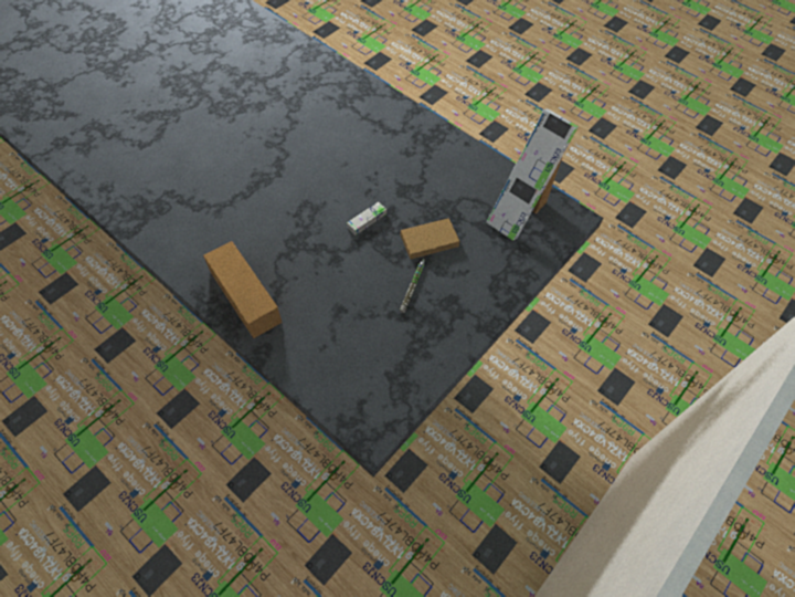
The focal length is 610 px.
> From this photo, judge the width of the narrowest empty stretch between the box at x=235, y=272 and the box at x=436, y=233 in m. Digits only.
0.247
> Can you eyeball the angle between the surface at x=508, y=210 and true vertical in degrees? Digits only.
30
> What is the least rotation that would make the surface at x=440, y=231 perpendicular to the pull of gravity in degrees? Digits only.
0
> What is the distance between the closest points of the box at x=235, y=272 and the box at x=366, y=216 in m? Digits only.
0.192
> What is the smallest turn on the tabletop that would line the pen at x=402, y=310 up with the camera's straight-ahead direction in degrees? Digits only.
18
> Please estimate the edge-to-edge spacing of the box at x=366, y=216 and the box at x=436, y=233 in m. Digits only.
0.053
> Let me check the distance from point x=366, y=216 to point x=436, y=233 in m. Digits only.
0.131
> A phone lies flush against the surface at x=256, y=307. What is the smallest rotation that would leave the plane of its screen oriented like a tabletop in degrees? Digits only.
0
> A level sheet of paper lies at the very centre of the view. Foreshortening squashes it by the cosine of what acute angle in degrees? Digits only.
31
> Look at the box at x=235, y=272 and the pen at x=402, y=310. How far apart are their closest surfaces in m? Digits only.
0.193
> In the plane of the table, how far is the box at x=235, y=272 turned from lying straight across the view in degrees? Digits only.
55
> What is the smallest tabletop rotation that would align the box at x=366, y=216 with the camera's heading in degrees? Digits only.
46
